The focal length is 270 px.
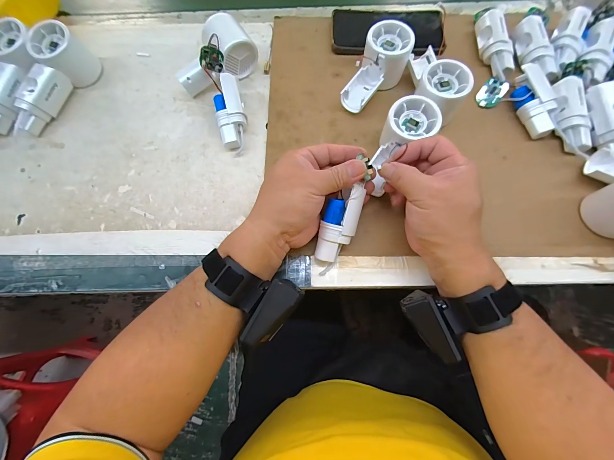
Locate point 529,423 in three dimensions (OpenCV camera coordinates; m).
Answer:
(0.177, 0.154, 0.217)

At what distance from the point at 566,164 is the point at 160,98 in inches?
21.66

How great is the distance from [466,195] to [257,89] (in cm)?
31.1

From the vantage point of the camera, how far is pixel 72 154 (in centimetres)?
37.0

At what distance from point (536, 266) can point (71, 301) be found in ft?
4.579

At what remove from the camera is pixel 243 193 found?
1.144ft

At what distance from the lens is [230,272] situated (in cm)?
25.3

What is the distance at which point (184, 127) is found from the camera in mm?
379

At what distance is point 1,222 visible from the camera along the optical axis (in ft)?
1.138

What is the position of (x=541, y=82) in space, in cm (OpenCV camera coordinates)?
(29.3, -18.4, 34.0)

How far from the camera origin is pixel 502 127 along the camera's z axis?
1.183ft

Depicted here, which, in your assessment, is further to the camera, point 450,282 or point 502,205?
point 502,205

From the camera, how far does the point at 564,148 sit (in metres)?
0.344

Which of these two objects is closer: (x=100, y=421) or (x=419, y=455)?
(x=100, y=421)

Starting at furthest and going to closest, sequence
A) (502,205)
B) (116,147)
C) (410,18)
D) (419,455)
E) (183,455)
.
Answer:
(183,455) → (410,18) → (116,147) → (502,205) → (419,455)

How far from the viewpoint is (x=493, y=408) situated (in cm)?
24.7

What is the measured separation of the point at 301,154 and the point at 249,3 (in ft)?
2.077

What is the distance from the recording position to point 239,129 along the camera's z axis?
358 mm

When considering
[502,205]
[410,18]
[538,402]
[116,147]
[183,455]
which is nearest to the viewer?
[538,402]

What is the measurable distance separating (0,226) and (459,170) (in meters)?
0.538

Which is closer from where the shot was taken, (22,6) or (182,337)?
(182,337)

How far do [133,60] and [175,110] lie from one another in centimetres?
12.0

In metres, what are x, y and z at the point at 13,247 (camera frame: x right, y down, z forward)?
(-0.358, 0.021, 0.333)
